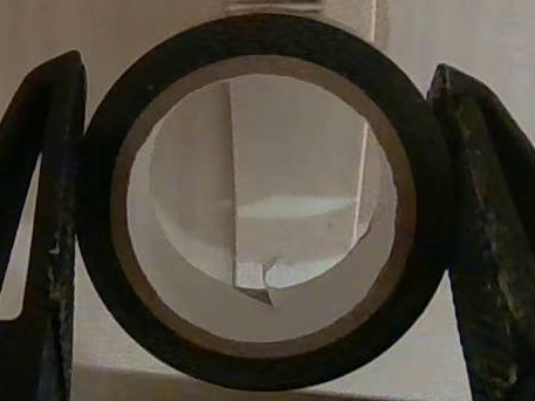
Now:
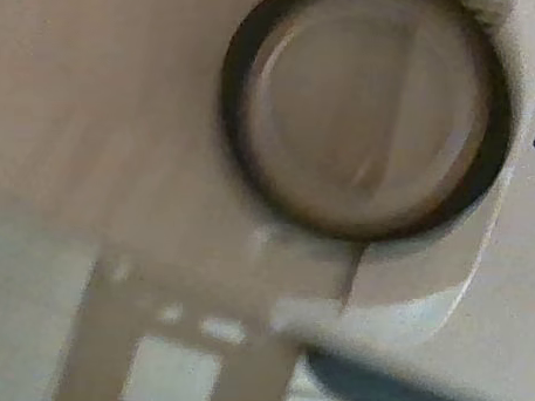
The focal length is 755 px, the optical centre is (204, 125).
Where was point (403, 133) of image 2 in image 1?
[241, 170]
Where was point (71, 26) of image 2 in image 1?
out of view
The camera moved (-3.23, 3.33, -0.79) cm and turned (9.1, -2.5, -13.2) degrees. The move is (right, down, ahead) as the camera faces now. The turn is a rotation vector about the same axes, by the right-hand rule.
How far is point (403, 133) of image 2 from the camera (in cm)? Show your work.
Match in image 1: (241, 170)
Lens distortion: small
With the camera's turn undone = (241, 170) rotated by (-9.1, 2.5, 13.2) degrees = (250, 303)
Parallax in y = 303 − 133 = 170 px
Pixels from centre = 303 − 125 = 178 px
Depth = (focal length × move down − pixels from centre × move ahead) / parallax = (755 × 3.33 − 178 × (-0.79)) / 170 = (2514.15 − (-140.62)) / 170 = 2654.77 / 170 = 15.6 cm
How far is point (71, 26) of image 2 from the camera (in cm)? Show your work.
Match in image 1: out of view, so can't triangulate
Depth ≈ 16.2 cm
